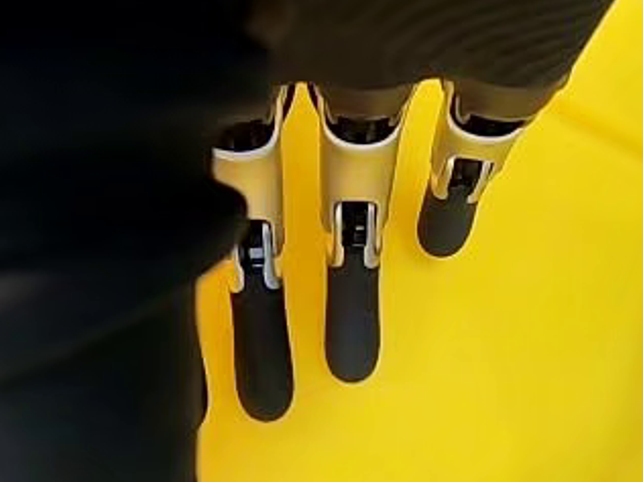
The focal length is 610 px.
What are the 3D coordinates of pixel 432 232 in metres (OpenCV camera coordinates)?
(0.028, -0.002, 0.159)

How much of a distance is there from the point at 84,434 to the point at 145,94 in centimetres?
3.2

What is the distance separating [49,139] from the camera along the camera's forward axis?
48 mm

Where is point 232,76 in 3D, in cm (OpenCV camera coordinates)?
(-0.8, -1.5, 5.9)

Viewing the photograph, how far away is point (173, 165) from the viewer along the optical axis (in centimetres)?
5.7

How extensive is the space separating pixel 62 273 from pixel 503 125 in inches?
3.73

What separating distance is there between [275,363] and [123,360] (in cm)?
9.1

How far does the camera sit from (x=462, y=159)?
133 millimetres

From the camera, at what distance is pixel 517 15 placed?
78 mm

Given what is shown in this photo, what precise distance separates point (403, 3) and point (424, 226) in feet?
0.30

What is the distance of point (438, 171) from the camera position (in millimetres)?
143

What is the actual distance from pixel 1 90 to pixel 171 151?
0.048 feet

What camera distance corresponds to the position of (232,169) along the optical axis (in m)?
0.12

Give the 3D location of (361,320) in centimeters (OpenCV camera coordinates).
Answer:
(1.0, 2.0, 14.9)

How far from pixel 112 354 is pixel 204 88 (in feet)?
0.09

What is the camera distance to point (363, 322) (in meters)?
0.15

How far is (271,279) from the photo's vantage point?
142mm

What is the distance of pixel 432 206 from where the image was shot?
0.15 m
